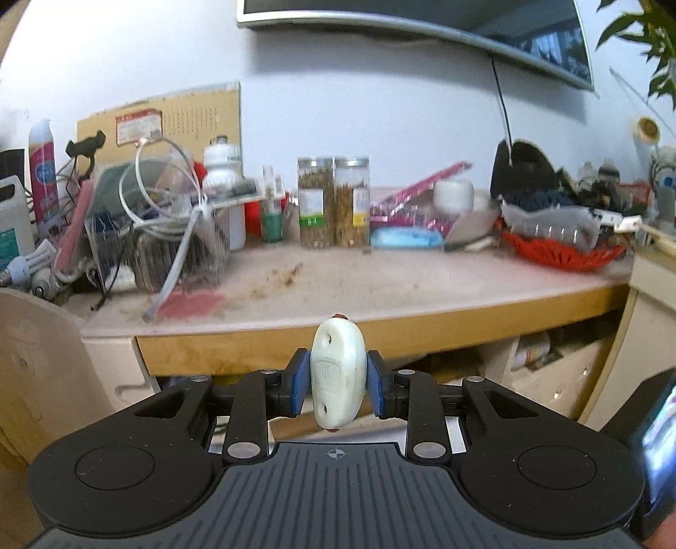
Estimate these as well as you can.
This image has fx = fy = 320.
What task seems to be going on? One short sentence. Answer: A gripper is holding a small white oval object in front of a cluttered desk.
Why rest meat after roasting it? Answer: Resting lets the juices redistribute so the meat stays moist when cut.
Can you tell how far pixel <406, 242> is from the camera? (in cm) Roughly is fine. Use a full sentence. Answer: In this image, the depth of pixel <406, 242> is roughly 50 centimeters.
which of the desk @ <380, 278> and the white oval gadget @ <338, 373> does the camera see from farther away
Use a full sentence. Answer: Of the desk @ <380, 278> and the white oval gadget @ <338, 373>, the more distant from the viewpoint is the desk.
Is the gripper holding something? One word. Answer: Yes
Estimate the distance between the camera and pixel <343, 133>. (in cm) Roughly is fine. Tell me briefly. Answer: Pixel <343, 133> sits 61 centimeters from the camera.
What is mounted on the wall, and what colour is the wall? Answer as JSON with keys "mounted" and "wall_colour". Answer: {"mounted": "flat screen", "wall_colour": "white"}
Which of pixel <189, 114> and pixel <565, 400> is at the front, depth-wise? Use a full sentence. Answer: Between pixel <189, 114> and pixel <565, 400>, the one that comes first in depth is pixel <565, 400>.
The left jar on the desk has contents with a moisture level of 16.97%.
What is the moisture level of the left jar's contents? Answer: The moisture level is 16.97%.
